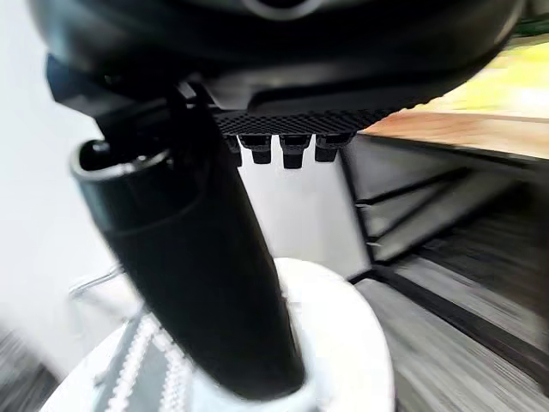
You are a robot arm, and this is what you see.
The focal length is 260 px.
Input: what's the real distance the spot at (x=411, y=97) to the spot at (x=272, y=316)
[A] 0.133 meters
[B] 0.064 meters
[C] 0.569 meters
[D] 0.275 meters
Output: B
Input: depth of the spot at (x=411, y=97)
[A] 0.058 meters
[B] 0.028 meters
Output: A
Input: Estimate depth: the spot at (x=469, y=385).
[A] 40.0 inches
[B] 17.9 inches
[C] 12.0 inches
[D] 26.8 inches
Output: D
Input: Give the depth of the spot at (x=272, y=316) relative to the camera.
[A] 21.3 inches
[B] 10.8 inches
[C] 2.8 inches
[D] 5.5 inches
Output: C
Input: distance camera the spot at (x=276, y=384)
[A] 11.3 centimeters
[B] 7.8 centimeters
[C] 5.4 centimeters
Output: B
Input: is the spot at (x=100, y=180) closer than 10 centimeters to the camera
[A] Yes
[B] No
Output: A
